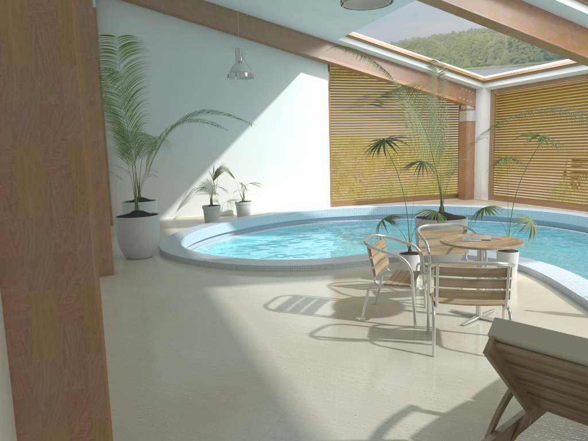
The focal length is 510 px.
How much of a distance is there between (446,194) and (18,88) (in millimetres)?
14554

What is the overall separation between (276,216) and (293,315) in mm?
7086

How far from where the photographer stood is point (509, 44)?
59.3 ft

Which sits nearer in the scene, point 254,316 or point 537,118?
point 254,316

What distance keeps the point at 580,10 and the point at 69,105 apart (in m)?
8.96

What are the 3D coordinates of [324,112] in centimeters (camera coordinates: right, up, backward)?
(77, 275, -1300)

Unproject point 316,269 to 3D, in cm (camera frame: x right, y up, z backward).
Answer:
(29, -63, -660)

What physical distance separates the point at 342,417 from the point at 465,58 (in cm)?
1824

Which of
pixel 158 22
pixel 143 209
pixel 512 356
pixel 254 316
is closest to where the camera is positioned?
pixel 512 356

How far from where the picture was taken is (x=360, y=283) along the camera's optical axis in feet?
19.3

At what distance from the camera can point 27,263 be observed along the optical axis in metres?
1.73

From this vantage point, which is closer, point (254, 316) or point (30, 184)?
point (30, 184)

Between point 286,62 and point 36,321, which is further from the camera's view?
point 286,62

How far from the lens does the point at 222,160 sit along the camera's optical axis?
40.3ft

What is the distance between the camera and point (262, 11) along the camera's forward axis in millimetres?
11344

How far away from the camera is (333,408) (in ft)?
10.2

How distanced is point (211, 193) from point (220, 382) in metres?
9.09

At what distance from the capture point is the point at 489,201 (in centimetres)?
1381

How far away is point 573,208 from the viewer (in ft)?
38.1

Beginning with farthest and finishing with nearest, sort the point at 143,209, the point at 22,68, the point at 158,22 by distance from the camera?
the point at 158,22, the point at 143,209, the point at 22,68

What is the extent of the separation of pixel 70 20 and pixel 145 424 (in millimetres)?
2265

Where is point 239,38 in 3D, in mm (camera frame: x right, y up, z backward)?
(-1298, 4303, -12056)

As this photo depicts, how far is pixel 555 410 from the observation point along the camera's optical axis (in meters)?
2.27
